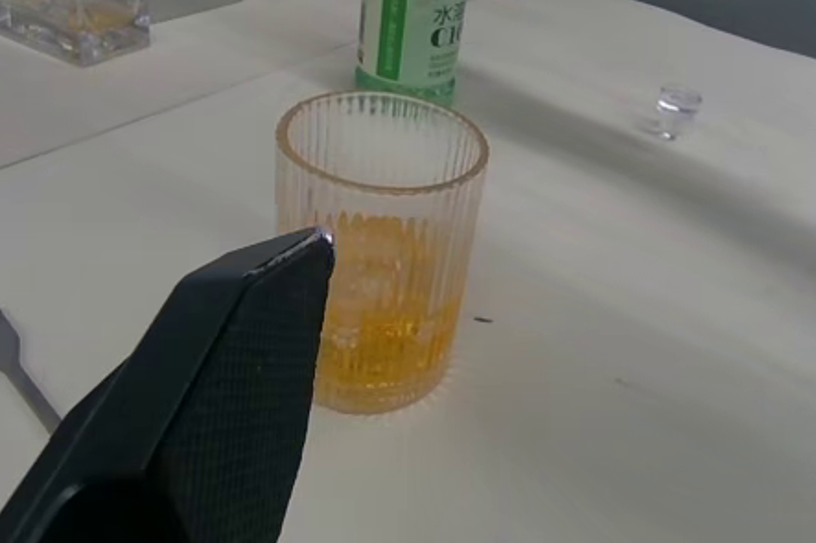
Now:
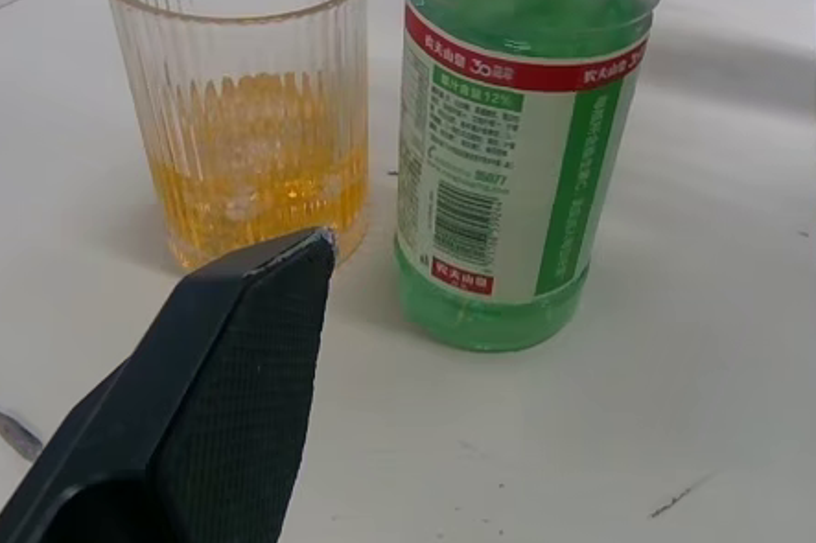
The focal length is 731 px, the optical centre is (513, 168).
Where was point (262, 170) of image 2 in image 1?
[369, 307]
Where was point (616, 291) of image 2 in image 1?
[667, 475]
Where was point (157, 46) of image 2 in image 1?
[307, 197]
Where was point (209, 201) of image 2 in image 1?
hidden
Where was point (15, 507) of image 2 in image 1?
on the gripper
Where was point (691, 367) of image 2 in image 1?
out of view
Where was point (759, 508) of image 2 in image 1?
out of view
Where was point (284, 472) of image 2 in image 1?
on the gripper
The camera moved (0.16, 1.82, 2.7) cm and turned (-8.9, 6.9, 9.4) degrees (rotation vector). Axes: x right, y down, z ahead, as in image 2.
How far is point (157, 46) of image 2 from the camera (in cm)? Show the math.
Match in image 1: (307, 197)
Lens distortion: small
Without the rotation = (307, 197) rotated by (8.9, -6.9, -9.4) degrees = (206, 125)
Parallax in y = 125 − 46 = 79 px
Pixels from centre = 125 − 168 = -43 px
Depth = (focal length × move down − pixels from centre × move ahead) / parallax = (731 × 1.82 − (-43) × 2.7) / 79 = (1330.42 − (-116.1)) / 79 = 1446.52 / 79 = 18.3 cm
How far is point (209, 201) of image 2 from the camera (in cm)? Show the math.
Match in image 1: hidden, so can't triangulate
Depth by eye ≈ 21.0 cm
